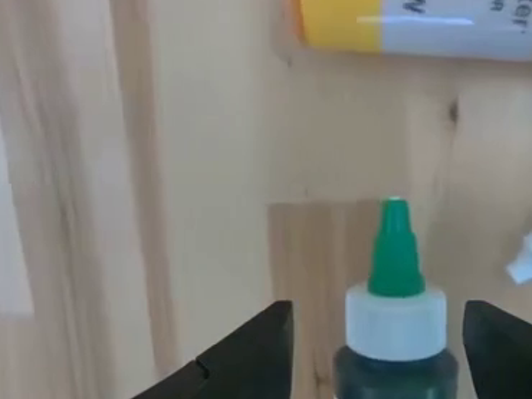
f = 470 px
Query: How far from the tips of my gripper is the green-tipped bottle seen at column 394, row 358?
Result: 1.2 cm.
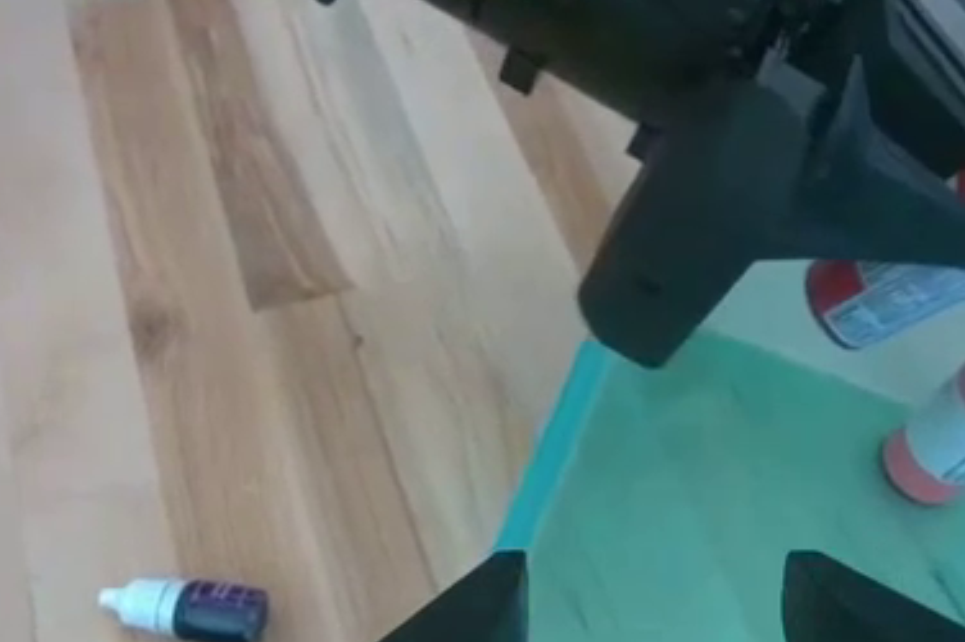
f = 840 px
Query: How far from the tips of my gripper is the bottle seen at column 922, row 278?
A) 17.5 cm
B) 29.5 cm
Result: A) 17.5 cm
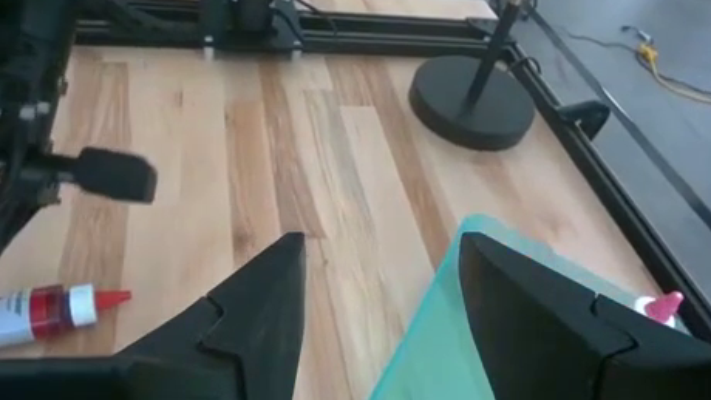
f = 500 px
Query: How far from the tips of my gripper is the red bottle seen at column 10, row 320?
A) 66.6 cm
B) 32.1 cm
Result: B) 32.1 cm
